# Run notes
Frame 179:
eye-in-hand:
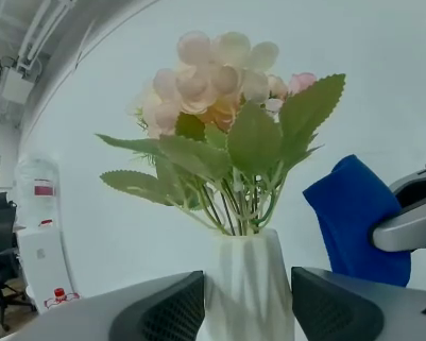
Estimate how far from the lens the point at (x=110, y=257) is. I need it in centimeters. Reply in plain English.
The point at (x=110, y=257) sits about 57.3 centimeters away.
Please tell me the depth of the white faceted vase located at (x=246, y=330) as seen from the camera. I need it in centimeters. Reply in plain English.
The camera is 6.5 centimeters from the white faceted vase located at (x=246, y=330).
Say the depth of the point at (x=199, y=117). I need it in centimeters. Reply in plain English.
About 8.8 centimeters.
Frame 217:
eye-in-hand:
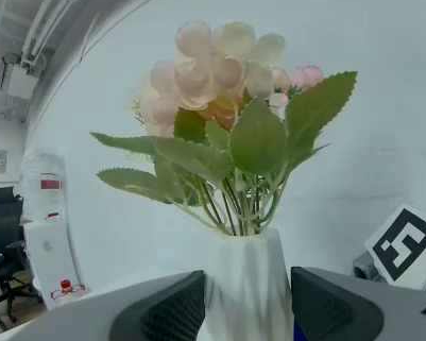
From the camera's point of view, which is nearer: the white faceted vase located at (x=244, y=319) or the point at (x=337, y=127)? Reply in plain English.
That would be the white faceted vase located at (x=244, y=319).
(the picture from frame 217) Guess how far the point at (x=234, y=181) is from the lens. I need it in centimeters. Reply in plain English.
Roughly 8.3 centimeters.
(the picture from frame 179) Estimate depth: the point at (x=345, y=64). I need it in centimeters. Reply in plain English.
That's 31.4 centimeters.
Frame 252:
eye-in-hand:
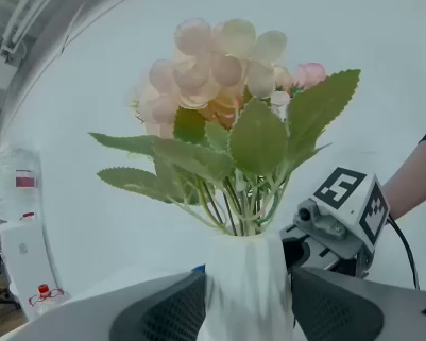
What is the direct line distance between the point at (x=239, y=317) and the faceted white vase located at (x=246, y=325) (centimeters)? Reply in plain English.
~0.8 centimeters
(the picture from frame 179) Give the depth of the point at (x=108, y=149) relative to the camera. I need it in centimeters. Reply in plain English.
The depth is 64.6 centimeters.
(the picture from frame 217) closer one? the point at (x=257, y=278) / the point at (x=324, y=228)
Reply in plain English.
The point at (x=257, y=278) is closer.
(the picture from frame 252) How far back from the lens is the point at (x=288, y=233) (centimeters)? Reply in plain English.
Maybe 18.8 centimeters.
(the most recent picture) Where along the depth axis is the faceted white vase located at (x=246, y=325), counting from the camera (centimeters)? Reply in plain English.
I'd estimate 6.6 centimeters.
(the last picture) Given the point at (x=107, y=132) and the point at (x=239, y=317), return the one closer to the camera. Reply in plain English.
Going with the point at (x=239, y=317).
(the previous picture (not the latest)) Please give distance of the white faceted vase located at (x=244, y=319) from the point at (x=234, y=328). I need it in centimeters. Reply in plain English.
I get 1.1 centimeters.
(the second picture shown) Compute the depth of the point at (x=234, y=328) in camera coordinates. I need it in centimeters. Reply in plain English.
Roughly 6.8 centimeters from the viewpoint.
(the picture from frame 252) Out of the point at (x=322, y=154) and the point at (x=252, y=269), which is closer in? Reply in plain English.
The point at (x=252, y=269).
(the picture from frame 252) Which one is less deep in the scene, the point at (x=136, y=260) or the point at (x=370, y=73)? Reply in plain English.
It looks like the point at (x=370, y=73) is nearer.
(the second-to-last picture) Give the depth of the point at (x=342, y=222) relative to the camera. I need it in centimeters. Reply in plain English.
It's 26.9 centimeters away.
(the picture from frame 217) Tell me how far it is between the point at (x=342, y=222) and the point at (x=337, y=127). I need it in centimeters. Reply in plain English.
I get 21.9 centimeters.
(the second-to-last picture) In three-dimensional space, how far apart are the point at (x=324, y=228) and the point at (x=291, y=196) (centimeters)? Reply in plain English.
approx 10.8 centimeters
